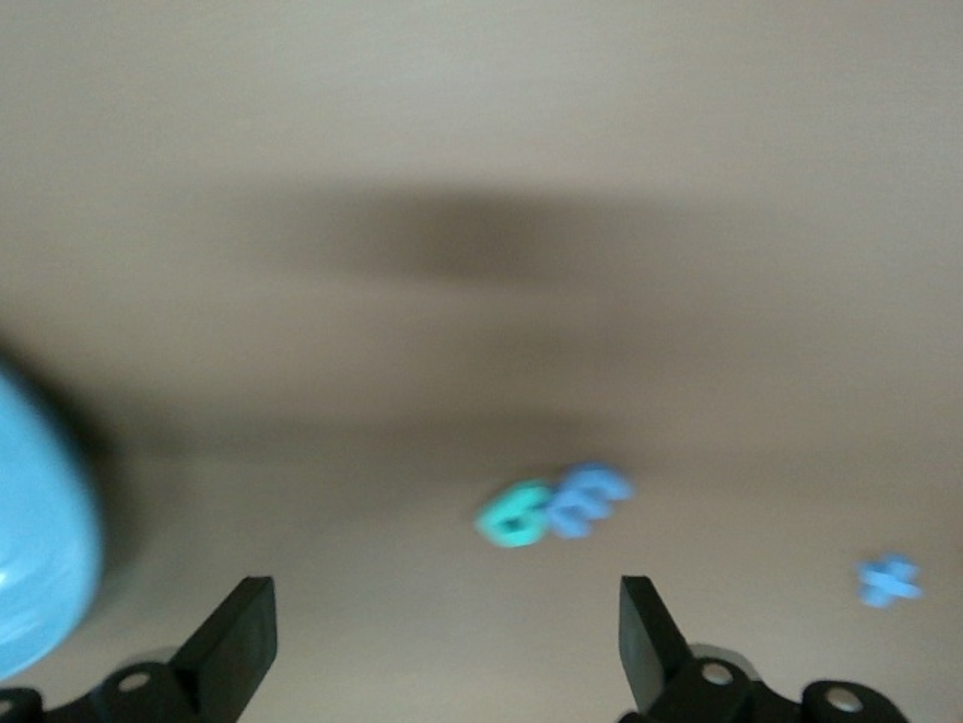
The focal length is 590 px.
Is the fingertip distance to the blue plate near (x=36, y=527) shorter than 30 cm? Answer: Yes
